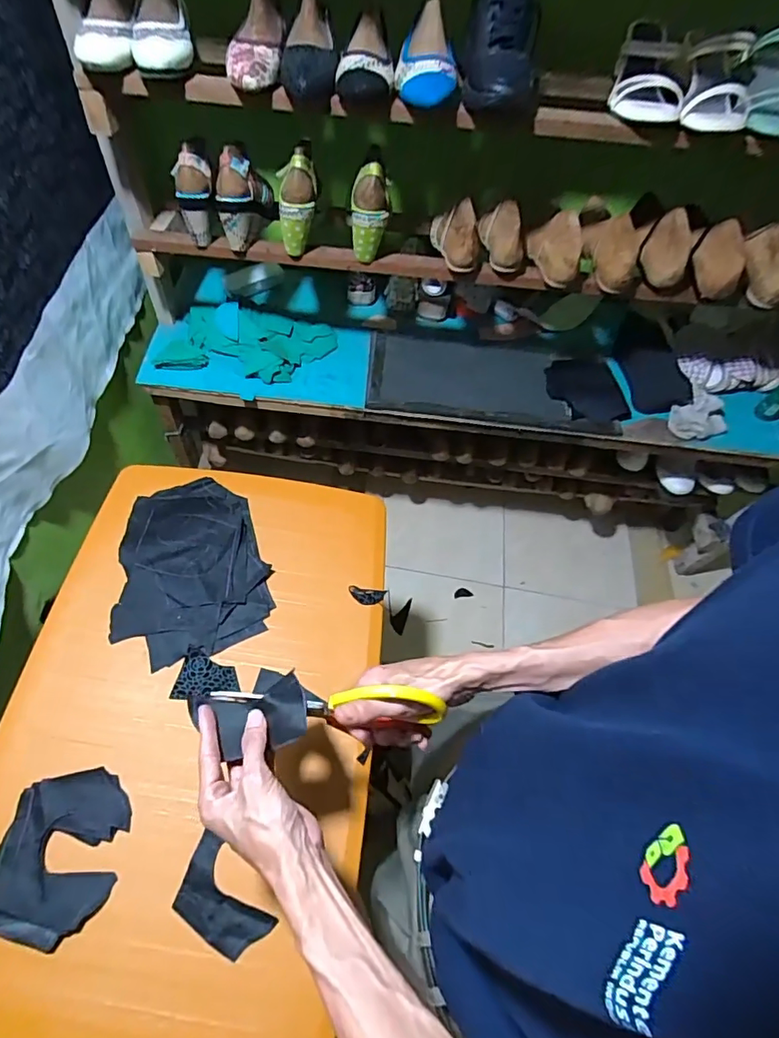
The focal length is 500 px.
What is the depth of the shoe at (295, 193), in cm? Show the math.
Edges: (300, 141), (300, 259)
Physical size across the line of sight ≈ 20.6 cm
Size in the image = 259 - 141 = 118 px
Depth = focal length × physical size / size in the image = 500 × 20.6 / 118 = 87.3 cm
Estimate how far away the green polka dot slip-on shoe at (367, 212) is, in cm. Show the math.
Edges: (372, 160), (367, 265)
Physical size across the line of sight ≈ 18.1 cm
Size in the image = √((372 - 367)² + (265 - 160)²) = 105 px
Depth = focal length × physical size / size in the image = 500 × 18.1 / 105 = 86.2 cm
